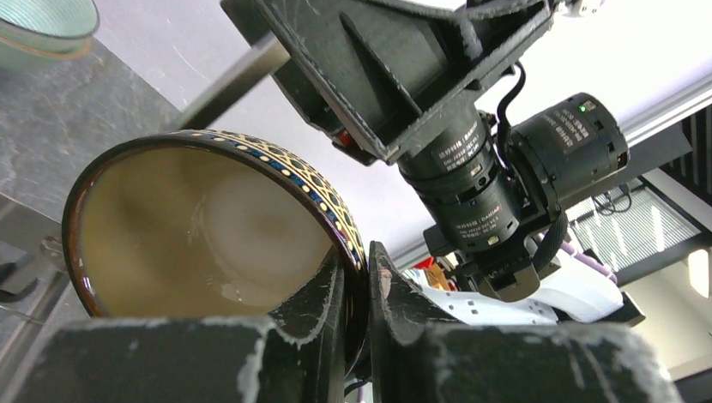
Operator: Need depth of pixel 588,258 from the camera. Use mm. A rough figure will do.
Robot: 398 mm
Operator: How much distance separates the camera from pixel 501,261? Use mm. A rough figure will do.
Robot: 263 mm
Operator: So how far away from us is pixel 472,22 in this picture? Use mm. A rough figure will do.
Robot: 155 mm
Operator: Could you estimate how far pixel 473,315 is from the camera? Use mm. A rough figure will do.
Robot: 390 mm
